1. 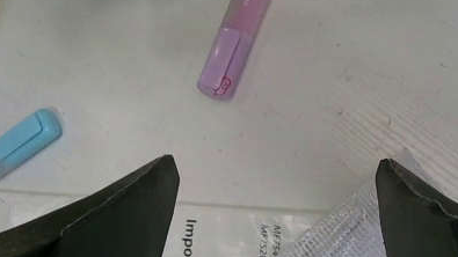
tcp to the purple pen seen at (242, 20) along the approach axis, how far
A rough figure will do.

15 cm

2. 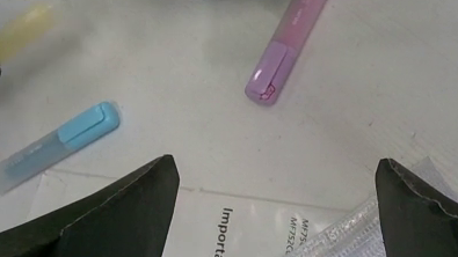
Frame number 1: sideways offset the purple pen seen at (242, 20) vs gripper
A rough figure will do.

Left by 3 cm

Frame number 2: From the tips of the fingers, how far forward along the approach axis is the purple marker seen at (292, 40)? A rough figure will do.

17 cm

